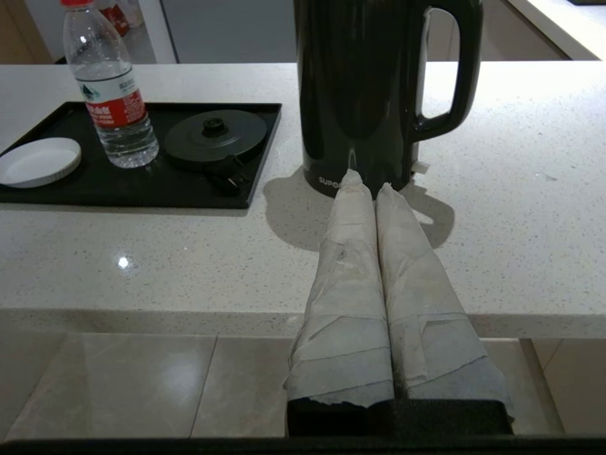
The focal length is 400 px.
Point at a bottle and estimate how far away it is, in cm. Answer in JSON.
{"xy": [96, 54], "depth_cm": 43.2}
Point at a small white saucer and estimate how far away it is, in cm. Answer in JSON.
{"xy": [43, 160], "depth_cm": 52.8}
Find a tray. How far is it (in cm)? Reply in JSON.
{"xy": [155, 185], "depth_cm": 49.3}
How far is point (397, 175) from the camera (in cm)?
45.6
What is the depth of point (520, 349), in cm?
116.5
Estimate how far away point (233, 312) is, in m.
0.356
